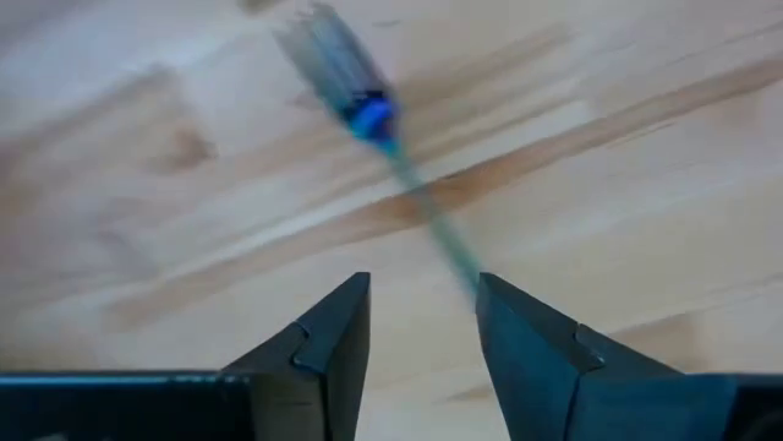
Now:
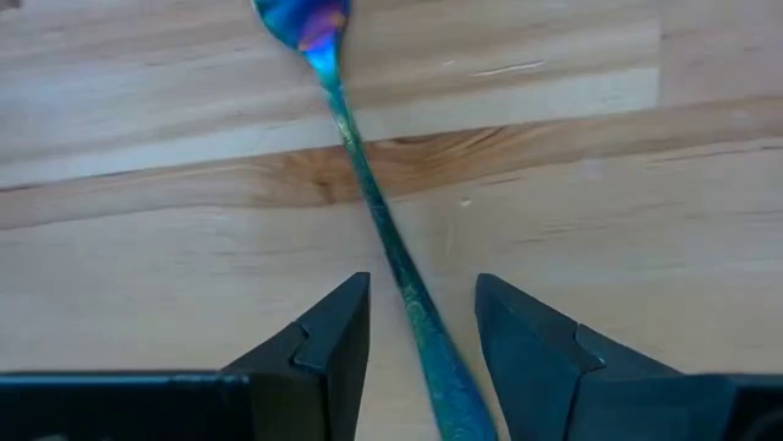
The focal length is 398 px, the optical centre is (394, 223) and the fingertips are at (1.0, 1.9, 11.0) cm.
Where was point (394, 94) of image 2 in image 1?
[439, 150]
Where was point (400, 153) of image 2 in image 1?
[450, 184]
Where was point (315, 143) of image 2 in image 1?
[397, 191]
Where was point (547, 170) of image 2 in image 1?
[540, 172]
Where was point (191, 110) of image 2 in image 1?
[321, 189]
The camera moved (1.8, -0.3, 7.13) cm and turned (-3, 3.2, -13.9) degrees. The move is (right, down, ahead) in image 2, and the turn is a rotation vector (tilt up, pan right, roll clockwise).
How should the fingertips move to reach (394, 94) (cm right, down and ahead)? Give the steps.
Same point in image 1: (439, 150)
Lens distortion: small
With the camera's turn undone = (439, 150) rotated by (3, -3.2, 13.9) degrees = (436, 139)
Parallax in y = 139 - 94 = 45 px
Pixels from centre = 139 - 223 = -84 px
Depth = (focal length * move down - pixels from centre * move ahead) / parallax = (398 * (-0.3) - (-84) * 7.13) / 45 = (-119.4 - (-598.92)) / 45 = 479.52 / 45 = 10.7 cm
Right of the camera = (x - centre x) * depth / focal length = (394 - 394) * 10.7 / 398 = 0.0 cm
Down from the camera = (y - centre y) * depth / focal length = (94 - 223) * 10.7 / 398 = -3.5 cm
Offset = (right, down, depth) - fingertips = (0.0, -3.5, 10.7) - (1.0, 1.9, 11.0) = (-1.0, -5.4, -0.3) cm
Between the fingers? no
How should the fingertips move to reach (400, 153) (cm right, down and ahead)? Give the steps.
Same point in image 1: (450, 184)
Lens distortion: small
With the camera's turn undone = (450, 184) rotated by (3, -3.2, 13.9) degrees = (438, 175)
Parallax in x = 438 - 400 = 38 px
Pixels from centre = 438 - 394 = 44 px
Depth = (focal length * move right - pixels from centre * move ahead) / parallax = (398 * 1.8 - 44 * 7.13) / 38 = (716.4 - 313.72) / 38 = 402.68 / 38 = 10.6 cm
Right of the camera = (x - centre x) * depth / focal length = (400 - 394) * 10.6 / 398 = 0.2 cm
Down from the camera = (y - centre y) * depth / focal length = (153 - 223) * 10.6 / 398 = -1.9 cm
Offset = (right, down, depth) - fingertips = (0.2, -1.9, 10.6) - (1.0, 1.9, 11.0) = (-0.8, -3.8, -0.4) cm
Between the fingers? no
